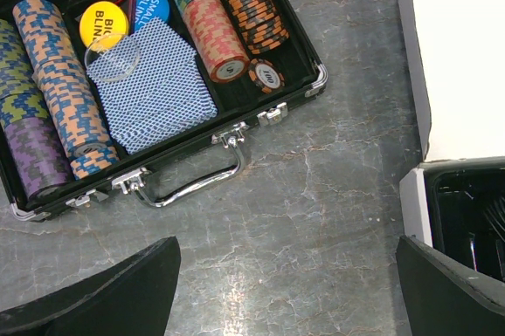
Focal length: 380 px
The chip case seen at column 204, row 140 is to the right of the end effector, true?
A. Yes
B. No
B. No
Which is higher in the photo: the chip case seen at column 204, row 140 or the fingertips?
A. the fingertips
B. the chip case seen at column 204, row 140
B. the chip case seen at column 204, row 140
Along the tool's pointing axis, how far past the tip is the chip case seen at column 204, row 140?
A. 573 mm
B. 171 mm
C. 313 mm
B. 171 mm
